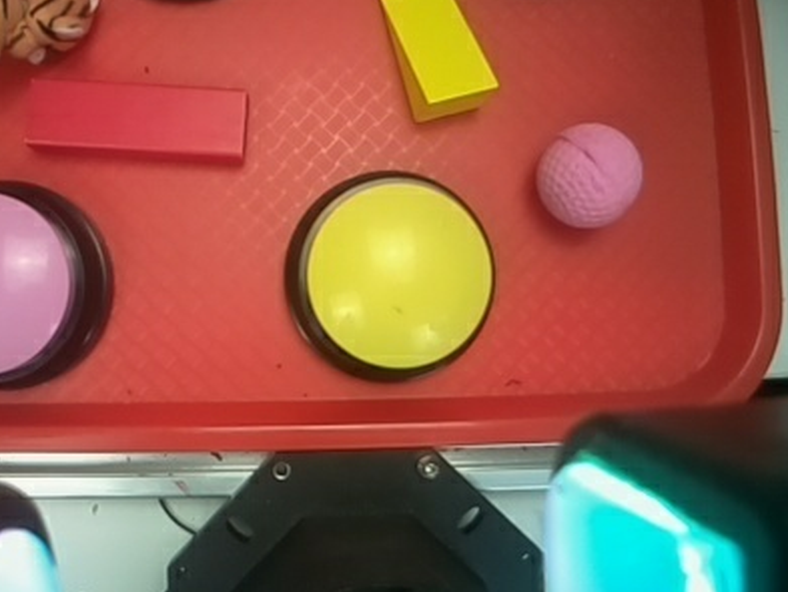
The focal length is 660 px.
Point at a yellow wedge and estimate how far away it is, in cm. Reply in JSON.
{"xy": [434, 47], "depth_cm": 27.5}
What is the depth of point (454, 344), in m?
0.259
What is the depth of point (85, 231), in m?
0.278
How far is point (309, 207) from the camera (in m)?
0.278
